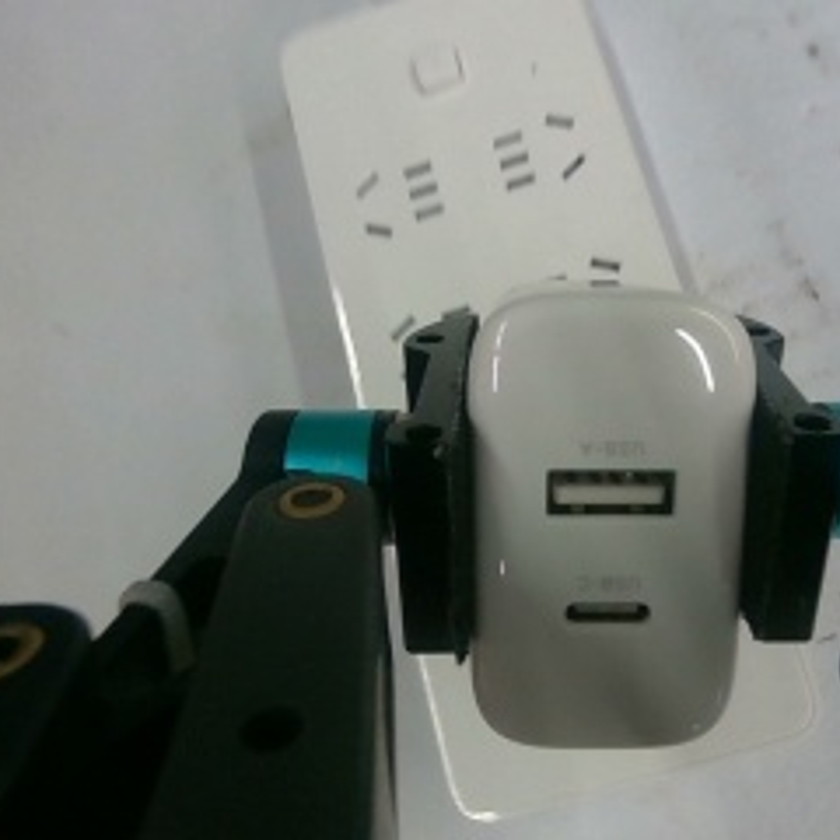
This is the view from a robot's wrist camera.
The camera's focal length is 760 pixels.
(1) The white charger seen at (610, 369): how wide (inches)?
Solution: 1.2 in
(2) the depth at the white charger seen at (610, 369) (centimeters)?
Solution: 8.9 cm
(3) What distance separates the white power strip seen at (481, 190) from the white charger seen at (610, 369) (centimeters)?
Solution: 12.6 cm
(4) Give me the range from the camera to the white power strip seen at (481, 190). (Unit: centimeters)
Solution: 20.0 cm
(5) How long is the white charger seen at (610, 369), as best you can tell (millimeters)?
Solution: 58 mm
